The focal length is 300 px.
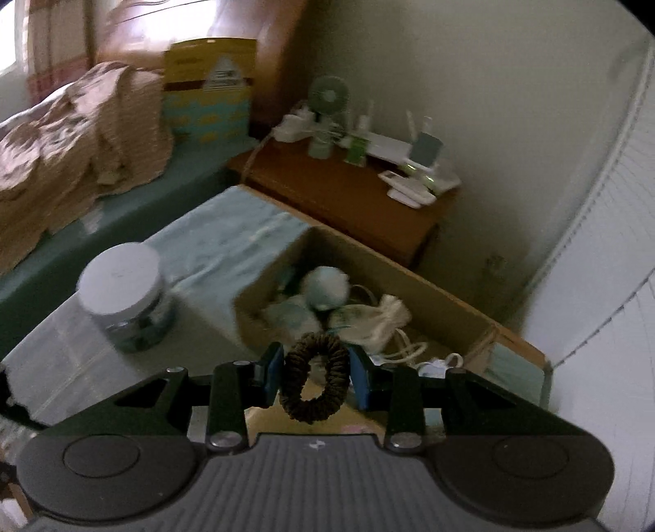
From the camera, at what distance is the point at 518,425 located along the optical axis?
0.053m

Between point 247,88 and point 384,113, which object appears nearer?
point 247,88

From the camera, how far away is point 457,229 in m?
0.857

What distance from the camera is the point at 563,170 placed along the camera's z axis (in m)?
0.552

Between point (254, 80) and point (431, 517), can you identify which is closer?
point (431, 517)

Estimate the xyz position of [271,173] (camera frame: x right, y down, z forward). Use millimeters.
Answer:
(-104, -243, 646)

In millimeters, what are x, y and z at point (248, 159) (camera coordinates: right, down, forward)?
(-168, -295, 680)

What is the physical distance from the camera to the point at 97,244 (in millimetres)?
516

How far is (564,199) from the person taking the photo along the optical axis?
0.582 metres

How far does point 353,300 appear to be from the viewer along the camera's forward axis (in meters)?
0.349

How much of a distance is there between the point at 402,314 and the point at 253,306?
148mm

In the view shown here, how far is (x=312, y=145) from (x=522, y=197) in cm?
58.0

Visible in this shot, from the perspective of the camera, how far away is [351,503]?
0.036 metres

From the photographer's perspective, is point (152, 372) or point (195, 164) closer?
point (152, 372)

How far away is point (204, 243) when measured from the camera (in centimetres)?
39.6

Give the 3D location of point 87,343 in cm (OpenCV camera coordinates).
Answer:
(-26.6, 7.0, 27.3)

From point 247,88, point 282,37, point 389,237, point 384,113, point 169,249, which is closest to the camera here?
point 169,249

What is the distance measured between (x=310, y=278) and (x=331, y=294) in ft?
0.087

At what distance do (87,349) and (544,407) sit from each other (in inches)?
22.37

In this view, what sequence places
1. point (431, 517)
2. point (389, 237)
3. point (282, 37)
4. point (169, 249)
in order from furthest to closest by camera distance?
point (282, 37), point (389, 237), point (169, 249), point (431, 517)

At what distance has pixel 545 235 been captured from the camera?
2.199 feet

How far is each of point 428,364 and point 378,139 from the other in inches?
26.40

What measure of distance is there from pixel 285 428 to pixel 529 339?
0.624m
